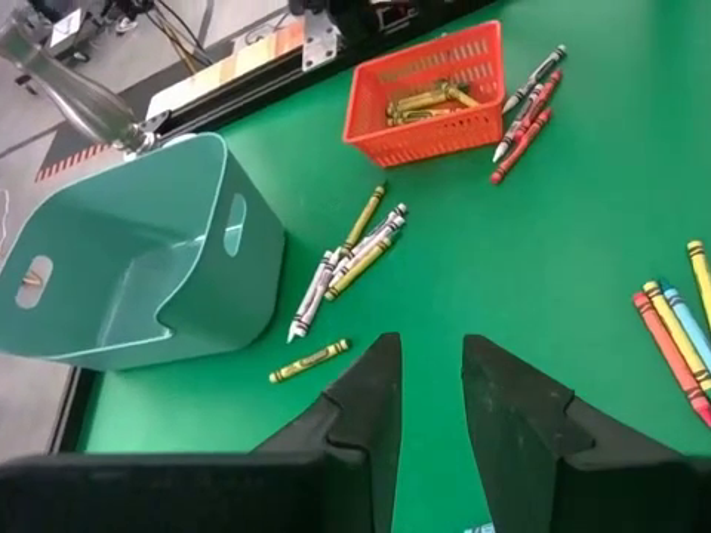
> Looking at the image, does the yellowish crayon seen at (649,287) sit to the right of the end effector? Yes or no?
Yes
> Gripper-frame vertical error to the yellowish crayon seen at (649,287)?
Down by 6.5 cm
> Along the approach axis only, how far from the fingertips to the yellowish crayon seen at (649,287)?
Approx. 20.2 cm
